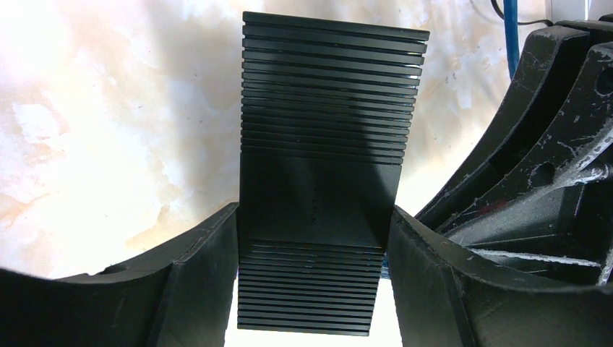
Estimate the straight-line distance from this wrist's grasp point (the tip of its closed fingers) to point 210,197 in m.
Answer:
0.062

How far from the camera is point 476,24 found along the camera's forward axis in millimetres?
215

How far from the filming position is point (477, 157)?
136 millimetres

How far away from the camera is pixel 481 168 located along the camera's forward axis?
0.434 ft

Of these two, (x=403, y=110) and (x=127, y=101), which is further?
(x=127, y=101)

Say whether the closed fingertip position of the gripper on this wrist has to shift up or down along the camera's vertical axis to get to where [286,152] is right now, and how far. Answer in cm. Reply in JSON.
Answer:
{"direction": "up", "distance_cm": 2.7}

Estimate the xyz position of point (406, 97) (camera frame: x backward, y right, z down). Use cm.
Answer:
(-11.5, 3.5, -2.8)

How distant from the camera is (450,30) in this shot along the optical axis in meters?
0.208

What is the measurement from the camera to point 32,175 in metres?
0.141

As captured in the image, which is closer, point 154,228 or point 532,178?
point 532,178

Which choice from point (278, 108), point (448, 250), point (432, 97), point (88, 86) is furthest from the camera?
point (432, 97)

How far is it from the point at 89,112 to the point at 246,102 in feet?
0.281

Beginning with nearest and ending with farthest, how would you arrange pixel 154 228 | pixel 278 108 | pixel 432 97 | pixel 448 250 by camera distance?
pixel 448 250
pixel 278 108
pixel 154 228
pixel 432 97

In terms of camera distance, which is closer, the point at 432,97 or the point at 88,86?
the point at 88,86

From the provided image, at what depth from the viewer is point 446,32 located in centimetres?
20.7

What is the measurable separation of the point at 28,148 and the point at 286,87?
12.3cm

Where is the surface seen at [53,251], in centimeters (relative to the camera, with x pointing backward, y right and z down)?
(-15.1, -12.6, 3.8)

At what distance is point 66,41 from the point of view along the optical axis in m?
0.136

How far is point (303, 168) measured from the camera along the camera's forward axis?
12.3 cm

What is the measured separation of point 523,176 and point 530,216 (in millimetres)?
23

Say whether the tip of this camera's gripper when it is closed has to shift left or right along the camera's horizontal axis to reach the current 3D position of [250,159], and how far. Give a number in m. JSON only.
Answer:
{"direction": "left", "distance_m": 0.024}

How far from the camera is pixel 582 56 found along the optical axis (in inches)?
4.24

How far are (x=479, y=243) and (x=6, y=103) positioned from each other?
211 mm

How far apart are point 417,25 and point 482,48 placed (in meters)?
0.059

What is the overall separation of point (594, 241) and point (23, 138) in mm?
239

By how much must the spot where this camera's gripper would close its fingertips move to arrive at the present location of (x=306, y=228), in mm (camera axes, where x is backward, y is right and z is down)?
(16, -2, 4)

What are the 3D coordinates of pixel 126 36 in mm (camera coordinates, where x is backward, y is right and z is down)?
(-143, -86, -64)
